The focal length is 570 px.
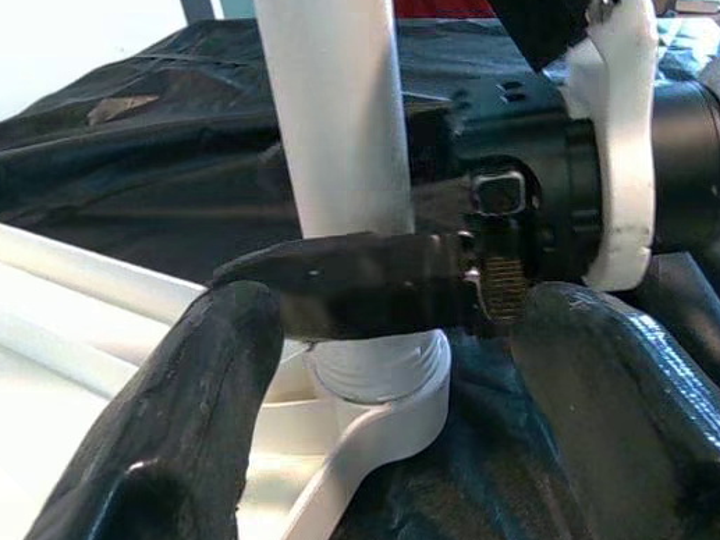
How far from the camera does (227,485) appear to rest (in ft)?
0.238

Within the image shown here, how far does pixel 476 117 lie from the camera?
142mm

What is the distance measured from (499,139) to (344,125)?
0.135 ft

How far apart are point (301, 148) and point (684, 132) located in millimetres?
99

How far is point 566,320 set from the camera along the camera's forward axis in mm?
84

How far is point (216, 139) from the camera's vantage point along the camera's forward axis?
389mm

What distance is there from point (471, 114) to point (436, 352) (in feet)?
0.296

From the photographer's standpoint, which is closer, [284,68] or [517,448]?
[284,68]

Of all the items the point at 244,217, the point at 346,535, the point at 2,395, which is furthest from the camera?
the point at 244,217

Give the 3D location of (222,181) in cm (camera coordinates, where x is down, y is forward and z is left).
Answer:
(-5.8, 36.9, 9.0)

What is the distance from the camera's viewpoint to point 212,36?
0.692 metres

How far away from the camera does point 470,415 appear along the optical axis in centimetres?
22.1

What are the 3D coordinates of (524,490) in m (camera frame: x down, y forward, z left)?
(0.075, 0.195, -0.056)

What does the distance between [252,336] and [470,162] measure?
0.258ft

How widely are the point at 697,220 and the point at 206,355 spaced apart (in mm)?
130

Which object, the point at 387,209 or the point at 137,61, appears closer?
the point at 387,209

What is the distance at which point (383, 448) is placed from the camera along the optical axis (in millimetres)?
201

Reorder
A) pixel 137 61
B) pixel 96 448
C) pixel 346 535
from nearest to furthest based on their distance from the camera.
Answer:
1. pixel 96 448
2. pixel 346 535
3. pixel 137 61

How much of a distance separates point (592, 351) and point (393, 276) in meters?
0.074

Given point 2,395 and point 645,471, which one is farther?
point 2,395

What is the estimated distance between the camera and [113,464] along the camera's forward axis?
0.058 m

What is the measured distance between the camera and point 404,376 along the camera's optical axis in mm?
192

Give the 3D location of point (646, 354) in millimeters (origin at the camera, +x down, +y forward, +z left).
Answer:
(10, 70, -35)
